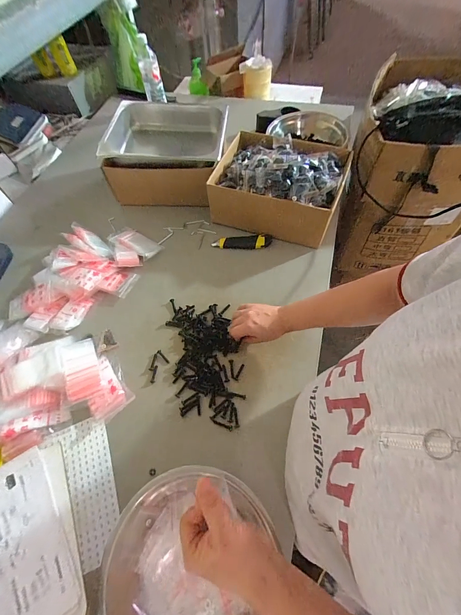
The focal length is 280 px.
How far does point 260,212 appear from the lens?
0.698 meters

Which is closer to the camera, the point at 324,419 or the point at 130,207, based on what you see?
the point at 324,419

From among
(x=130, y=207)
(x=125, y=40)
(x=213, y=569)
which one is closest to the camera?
(x=213, y=569)

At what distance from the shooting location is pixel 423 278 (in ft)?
1.067

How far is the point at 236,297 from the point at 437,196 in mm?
599

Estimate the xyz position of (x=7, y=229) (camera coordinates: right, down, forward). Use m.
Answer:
(-0.702, -0.244, 0.869)

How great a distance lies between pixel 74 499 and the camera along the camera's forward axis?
49.5 cm

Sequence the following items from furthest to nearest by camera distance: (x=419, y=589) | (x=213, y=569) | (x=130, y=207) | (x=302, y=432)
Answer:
1. (x=130, y=207)
2. (x=302, y=432)
3. (x=213, y=569)
4. (x=419, y=589)

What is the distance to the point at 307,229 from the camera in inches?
27.46

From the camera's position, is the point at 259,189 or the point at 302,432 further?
the point at 259,189

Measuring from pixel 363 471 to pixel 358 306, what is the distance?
29.4cm

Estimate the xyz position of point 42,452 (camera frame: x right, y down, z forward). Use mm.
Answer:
(-294, 227, 433)

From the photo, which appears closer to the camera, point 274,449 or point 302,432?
point 302,432

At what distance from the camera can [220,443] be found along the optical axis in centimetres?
51.5

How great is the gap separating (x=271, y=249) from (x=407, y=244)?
48.7cm

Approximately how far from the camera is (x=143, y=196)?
2.669 feet

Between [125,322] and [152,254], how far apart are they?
7.91 inches

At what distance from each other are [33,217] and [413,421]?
3.456ft

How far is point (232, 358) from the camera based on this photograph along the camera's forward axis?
0.594 m

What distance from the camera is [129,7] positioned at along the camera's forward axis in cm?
124.0

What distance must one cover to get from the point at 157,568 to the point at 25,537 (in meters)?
0.196

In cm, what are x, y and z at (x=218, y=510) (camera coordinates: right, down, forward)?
(-1.3, 22.1, 30.1)

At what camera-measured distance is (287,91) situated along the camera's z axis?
123.7 centimetres
